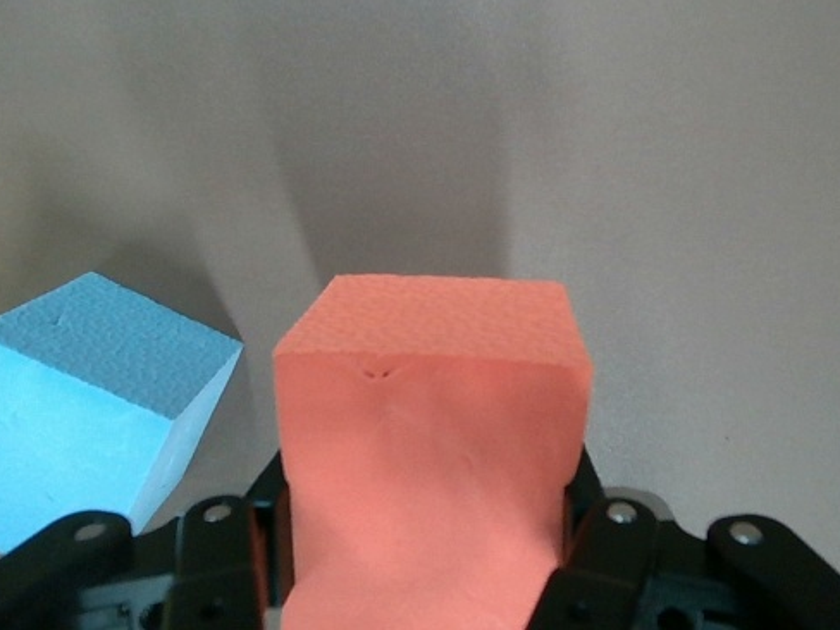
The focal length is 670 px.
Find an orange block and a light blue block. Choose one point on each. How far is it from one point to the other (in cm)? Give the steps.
Orange block: pixel (432, 393), depth ≈ 12.0 cm
Light blue block: pixel (81, 398), depth ≈ 18.1 cm
Difference in the image plane ≈ 10.2 cm
Depth difference = 18.1 - 12.0 = 6.1 cm
Total distance = √(difference in the image plane² + depth difference²) = √(10.2² + 6.1²) = 11.9 cm
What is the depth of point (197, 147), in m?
0.227
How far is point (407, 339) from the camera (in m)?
0.126
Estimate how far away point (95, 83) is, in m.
0.223
